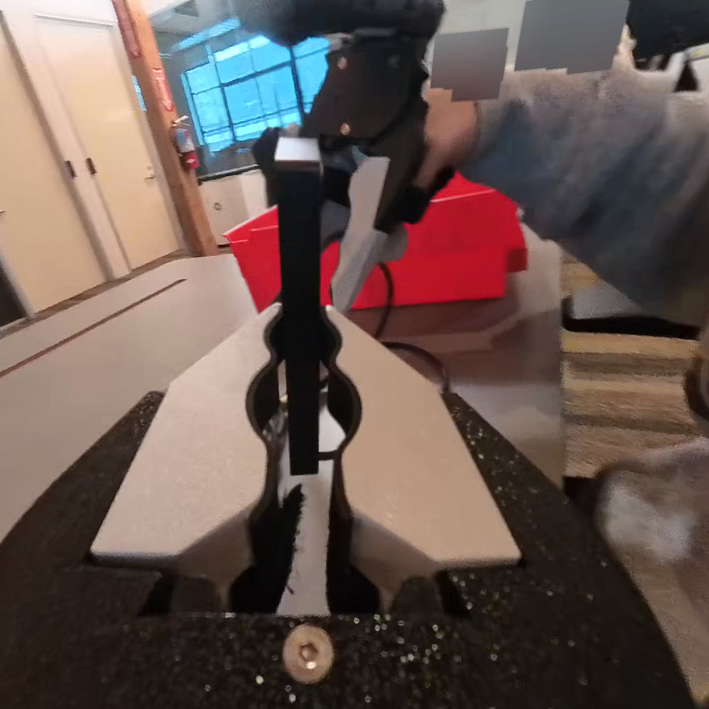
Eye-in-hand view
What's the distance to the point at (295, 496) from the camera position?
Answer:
Around 23.7 centimeters.
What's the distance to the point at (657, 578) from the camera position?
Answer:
Around 21.7 centimeters.
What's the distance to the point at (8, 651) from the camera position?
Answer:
Around 4.8 centimeters.
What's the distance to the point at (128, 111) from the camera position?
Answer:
Around 451.3 centimeters.
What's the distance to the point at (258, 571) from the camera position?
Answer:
Around 19.2 centimeters.
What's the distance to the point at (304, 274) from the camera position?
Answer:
Around 11.2 centimeters.
